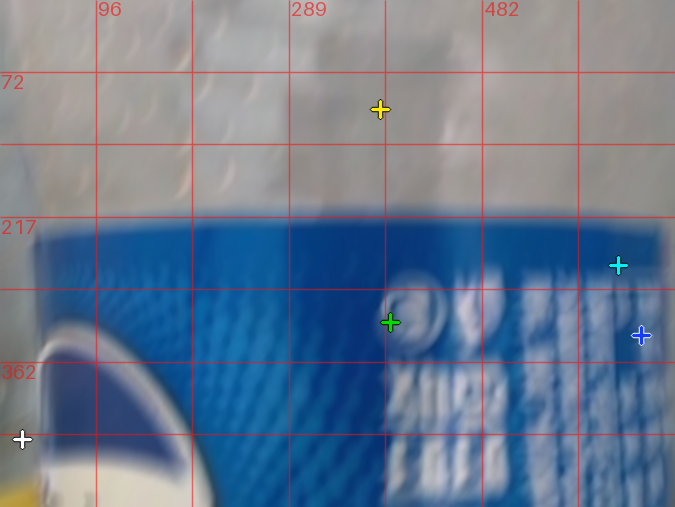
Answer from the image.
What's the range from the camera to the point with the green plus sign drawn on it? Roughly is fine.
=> about 5 cm
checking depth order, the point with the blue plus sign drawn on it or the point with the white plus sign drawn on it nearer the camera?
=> the point with the blue plus sign drawn on it
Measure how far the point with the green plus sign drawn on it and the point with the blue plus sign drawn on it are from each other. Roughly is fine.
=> about 2 cm
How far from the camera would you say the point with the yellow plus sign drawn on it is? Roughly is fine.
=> about 6 cm
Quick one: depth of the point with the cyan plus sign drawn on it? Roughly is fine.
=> about 6 cm
